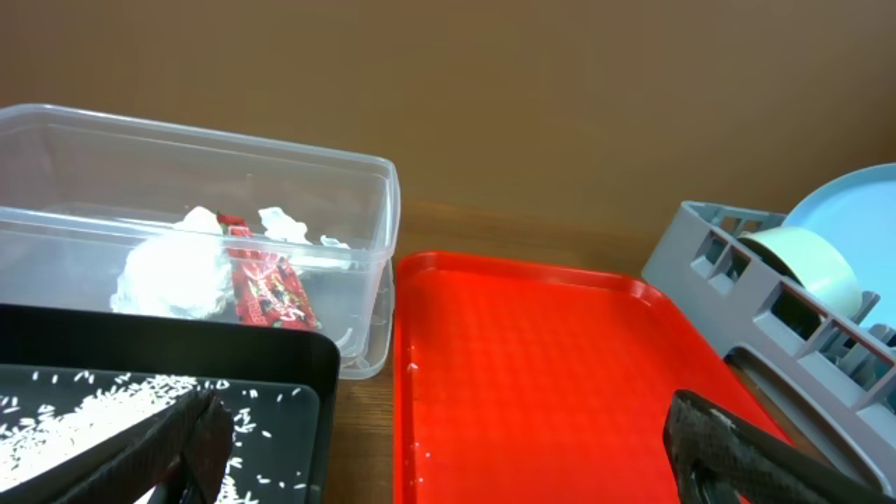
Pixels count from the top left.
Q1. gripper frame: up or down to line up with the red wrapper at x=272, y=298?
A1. down

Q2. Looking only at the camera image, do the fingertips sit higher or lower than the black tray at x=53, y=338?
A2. lower

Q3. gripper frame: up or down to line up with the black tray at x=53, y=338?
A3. down

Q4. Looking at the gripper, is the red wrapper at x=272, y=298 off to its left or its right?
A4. left

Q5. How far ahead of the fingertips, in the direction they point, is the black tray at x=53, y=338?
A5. approximately 151 mm

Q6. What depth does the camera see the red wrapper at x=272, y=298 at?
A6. approximately 285 mm

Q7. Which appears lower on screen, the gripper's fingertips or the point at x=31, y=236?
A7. the gripper's fingertips

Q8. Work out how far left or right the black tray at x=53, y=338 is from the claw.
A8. left 239 mm

